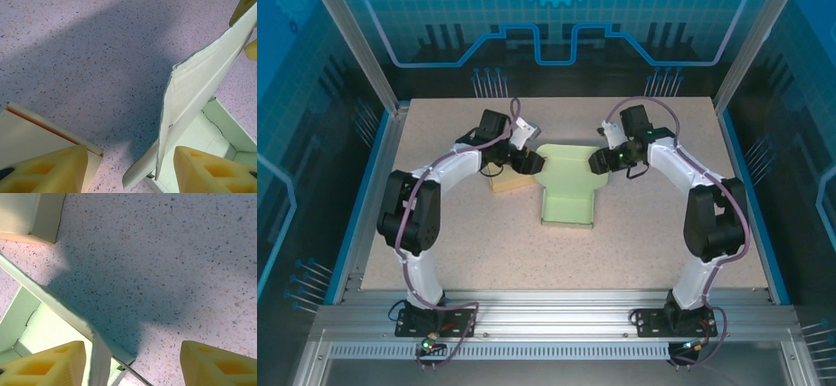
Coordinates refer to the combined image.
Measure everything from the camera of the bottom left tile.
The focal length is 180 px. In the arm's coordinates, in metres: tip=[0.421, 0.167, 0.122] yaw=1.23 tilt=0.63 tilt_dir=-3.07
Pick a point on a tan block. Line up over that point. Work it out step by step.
Tan block: at (19, 200)
Going straight down, the gripper lands at: (161, 324)
Error right in the image ~ -0.159 m
Error up in the image ~ 0.146 m
Image right, in the arm's axes = (cos(yaw), sin(yaw)) = (cos(1.23), sin(1.23)) = (0.334, 0.942)
Image up, in the arm's axes = (-sin(yaw), cos(yaw)) = (-0.942, 0.334)
Move = error right * image right + error up * image up = -0.159 * (0.334, 0.942) + 0.146 * (-0.942, 0.334) = (-0.191, -0.101) m
Goal = tip + move = (0.421, 0.167) + (-0.191, -0.101) = (0.230, 0.066) m
Length of the move = sqrt((-0.191)**2 + (-0.101)**2) = 0.216 m
Already lined up (within 0.02 m)? 0.216 >= 0.02, so no
